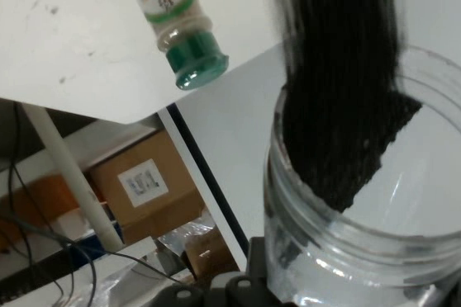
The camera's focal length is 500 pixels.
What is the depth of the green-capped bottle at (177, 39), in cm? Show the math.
Physical span ≈ 3.7 cm
Edges: (158, 49), (211, 23)
Span in pixels = √((211 − 158)² + (49 − 23)²) = 59 px
Distance from the camera = focal length × physical span / span in pixels = 500 × 3.7 / 59 = 31.4 cm
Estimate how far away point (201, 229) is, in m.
1.322
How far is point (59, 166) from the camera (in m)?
1.081
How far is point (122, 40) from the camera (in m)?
0.465
